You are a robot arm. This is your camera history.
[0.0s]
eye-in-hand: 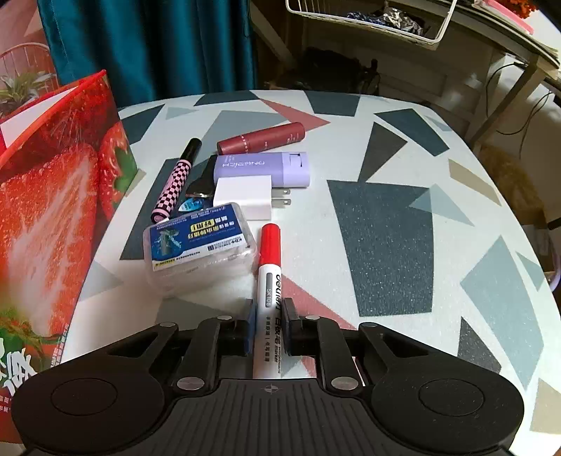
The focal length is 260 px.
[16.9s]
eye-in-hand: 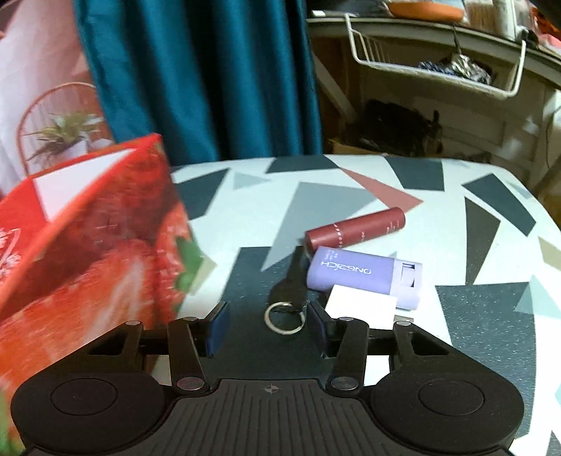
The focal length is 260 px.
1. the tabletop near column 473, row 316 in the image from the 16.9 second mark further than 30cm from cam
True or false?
False
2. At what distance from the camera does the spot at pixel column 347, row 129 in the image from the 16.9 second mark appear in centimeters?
78.8
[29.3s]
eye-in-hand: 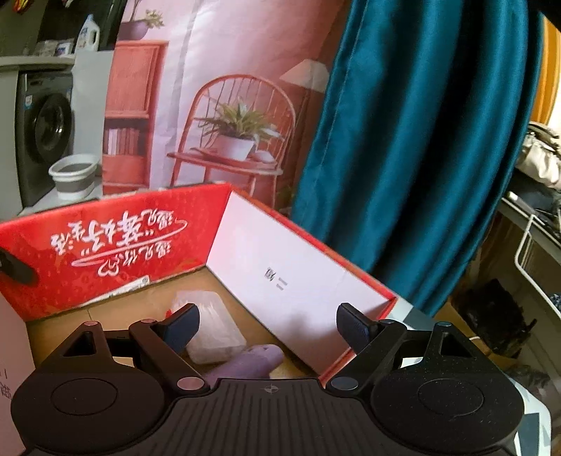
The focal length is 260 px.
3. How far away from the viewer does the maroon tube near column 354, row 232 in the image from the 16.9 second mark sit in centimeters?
22.6
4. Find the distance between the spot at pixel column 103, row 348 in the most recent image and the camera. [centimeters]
6.5
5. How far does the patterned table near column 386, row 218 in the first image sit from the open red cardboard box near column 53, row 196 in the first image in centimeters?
27.6
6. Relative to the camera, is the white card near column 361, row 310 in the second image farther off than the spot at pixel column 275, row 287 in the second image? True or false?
False
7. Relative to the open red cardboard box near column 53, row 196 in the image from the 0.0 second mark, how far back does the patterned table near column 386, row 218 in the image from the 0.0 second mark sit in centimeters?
8.4
